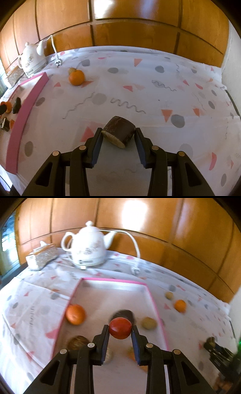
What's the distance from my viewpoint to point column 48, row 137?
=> ~11.6 cm.
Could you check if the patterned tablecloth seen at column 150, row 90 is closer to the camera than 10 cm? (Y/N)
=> N.
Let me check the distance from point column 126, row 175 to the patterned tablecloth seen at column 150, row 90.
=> ~16.6 cm.
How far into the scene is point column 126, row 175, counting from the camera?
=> ~8.9 cm.
